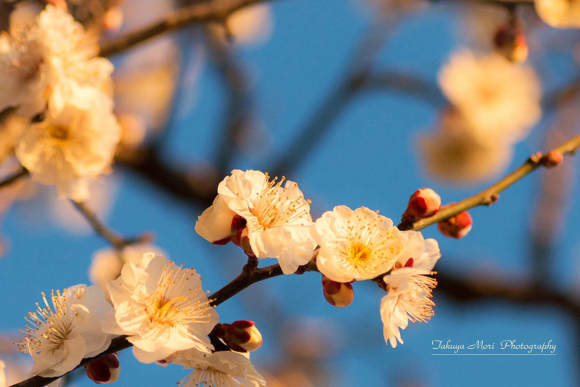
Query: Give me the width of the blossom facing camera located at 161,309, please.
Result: The blossom facing camera located at 161,309: about 0.026 m.
